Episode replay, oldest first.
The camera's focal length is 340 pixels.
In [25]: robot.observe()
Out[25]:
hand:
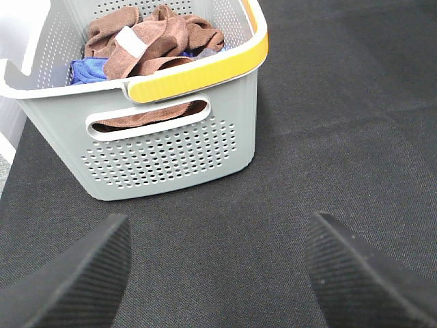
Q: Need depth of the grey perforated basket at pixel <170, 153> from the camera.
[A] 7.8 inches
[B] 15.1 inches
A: B
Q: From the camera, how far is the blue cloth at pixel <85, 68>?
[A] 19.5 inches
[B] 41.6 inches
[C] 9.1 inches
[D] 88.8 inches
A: A
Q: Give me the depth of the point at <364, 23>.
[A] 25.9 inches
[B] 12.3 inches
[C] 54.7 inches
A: A
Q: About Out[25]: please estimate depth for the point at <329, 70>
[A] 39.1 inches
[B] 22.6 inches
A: B
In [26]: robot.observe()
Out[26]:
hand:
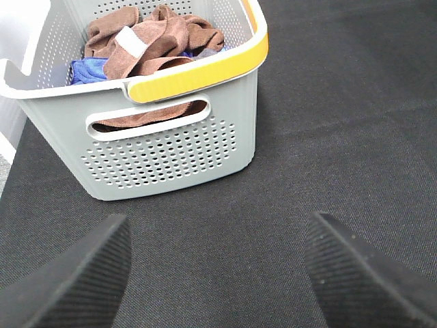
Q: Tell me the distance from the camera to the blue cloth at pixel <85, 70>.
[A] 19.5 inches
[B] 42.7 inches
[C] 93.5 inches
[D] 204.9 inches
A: A
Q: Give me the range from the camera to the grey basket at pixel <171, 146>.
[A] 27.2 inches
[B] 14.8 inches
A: B
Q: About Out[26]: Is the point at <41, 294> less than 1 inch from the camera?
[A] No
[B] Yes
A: A
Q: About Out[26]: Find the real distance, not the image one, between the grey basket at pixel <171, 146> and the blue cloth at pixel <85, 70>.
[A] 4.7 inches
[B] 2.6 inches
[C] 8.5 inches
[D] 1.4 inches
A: C
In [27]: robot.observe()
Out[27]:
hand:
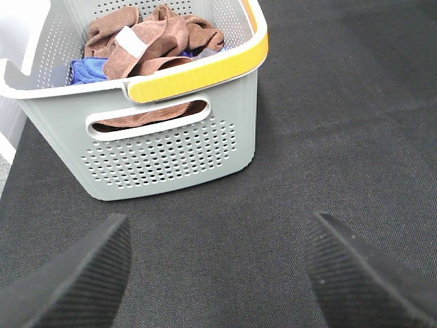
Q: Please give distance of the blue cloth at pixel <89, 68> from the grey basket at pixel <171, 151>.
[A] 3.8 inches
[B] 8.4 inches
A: B
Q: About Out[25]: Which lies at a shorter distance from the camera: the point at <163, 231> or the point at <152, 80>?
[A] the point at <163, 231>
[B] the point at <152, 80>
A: B
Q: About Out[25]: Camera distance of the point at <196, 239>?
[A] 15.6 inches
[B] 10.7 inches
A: A
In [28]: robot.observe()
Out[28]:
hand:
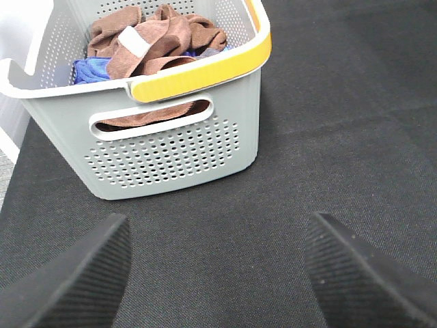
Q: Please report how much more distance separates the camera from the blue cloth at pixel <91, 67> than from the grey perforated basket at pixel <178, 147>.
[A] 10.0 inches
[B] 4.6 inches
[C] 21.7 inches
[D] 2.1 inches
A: B
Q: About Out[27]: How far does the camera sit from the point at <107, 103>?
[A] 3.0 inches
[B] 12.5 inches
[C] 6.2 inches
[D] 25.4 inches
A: B
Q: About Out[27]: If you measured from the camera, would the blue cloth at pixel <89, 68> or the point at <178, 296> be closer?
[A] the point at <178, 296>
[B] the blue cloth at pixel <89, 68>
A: A
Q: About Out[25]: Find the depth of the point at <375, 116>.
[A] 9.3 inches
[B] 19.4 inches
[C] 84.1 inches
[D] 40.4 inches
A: B
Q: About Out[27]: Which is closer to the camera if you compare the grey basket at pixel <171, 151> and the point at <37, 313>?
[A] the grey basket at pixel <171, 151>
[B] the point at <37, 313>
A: B
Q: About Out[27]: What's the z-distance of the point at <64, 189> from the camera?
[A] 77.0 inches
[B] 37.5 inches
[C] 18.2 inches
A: C
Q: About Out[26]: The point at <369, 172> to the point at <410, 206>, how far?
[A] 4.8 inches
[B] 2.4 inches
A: B
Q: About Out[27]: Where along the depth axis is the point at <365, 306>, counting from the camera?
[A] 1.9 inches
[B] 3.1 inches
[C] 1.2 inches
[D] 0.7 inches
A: B
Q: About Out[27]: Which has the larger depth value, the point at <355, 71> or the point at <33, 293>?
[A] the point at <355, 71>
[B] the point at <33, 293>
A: A
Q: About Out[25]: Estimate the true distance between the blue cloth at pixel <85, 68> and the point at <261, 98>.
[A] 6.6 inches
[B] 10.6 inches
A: B
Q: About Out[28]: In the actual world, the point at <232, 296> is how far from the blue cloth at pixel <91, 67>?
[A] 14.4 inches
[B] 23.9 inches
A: A
